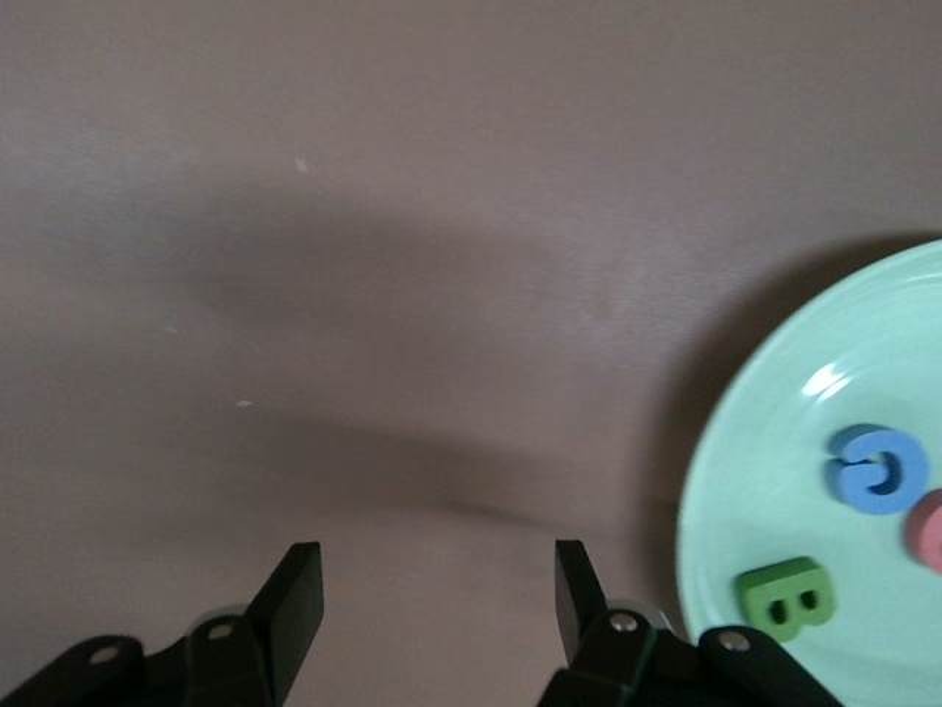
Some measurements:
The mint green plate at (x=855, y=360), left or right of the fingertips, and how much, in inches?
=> 5.5 in to the right
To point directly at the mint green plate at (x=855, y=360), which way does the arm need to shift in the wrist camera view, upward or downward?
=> Up
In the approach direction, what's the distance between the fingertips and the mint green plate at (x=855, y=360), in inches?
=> 1.3 in
